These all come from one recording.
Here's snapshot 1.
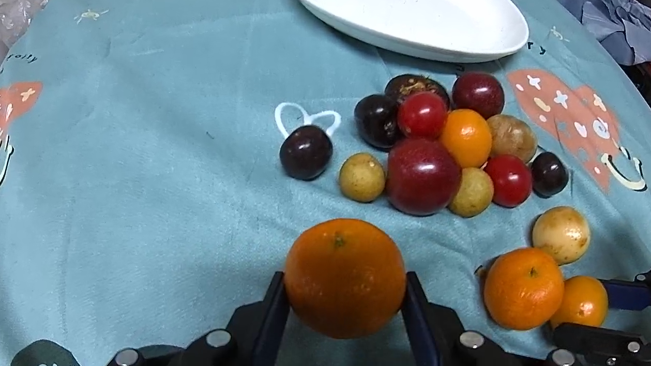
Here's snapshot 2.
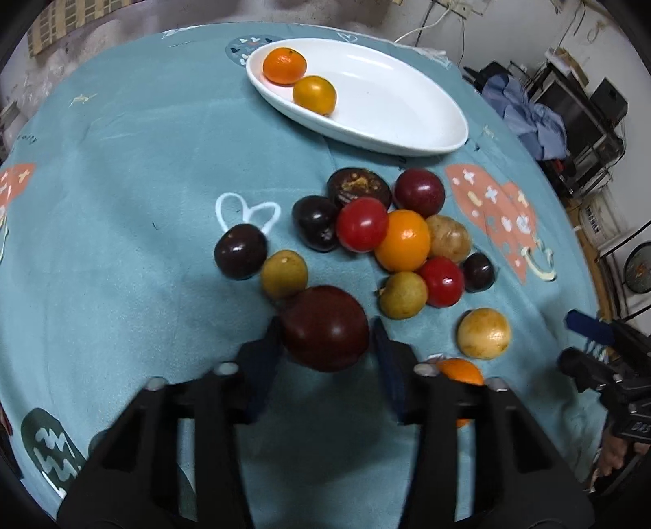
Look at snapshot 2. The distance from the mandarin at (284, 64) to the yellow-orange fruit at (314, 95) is 0.07 metres.
